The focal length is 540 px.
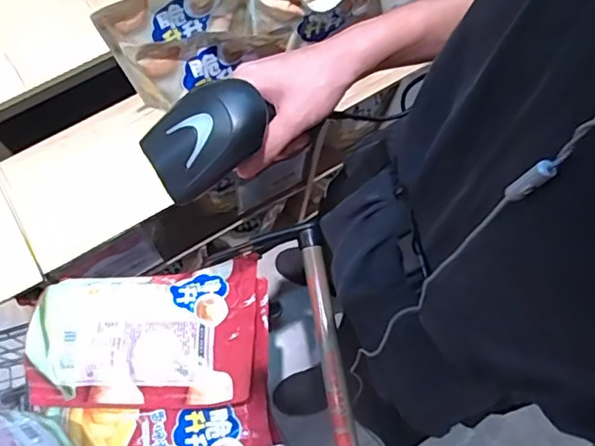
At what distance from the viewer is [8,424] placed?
0.500 meters

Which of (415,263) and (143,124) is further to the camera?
(143,124)

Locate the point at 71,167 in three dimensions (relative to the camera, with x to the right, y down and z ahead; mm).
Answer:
(-380, -94, 890)

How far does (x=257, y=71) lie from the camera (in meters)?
0.430

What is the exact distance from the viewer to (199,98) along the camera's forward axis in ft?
1.325

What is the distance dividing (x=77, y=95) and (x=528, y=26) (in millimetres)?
710

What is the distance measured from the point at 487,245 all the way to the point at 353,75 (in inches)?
7.89

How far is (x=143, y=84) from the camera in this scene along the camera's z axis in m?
0.807

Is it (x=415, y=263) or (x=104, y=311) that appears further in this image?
(x=104, y=311)

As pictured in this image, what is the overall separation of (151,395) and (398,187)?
1.211 ft

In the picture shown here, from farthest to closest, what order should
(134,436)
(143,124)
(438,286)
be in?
(143,124) > (134,436) > (438,286)

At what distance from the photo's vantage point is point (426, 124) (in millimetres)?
407

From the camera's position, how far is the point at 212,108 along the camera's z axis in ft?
1.308

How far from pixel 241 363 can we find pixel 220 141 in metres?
0.309

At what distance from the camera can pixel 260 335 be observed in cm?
62.6

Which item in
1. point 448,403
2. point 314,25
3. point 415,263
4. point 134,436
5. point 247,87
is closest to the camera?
point 247,87

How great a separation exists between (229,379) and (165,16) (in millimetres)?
454

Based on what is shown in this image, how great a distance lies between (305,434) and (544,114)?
131.7 cm

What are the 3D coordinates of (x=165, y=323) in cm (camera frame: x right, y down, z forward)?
(-15.9, 12.1, 64.2)

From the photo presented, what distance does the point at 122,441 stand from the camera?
620 millimetres

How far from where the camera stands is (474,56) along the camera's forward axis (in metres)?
0.333

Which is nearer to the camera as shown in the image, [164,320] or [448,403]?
[448,403]

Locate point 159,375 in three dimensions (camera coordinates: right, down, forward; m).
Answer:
(-0.157, 0.174, 0.607)
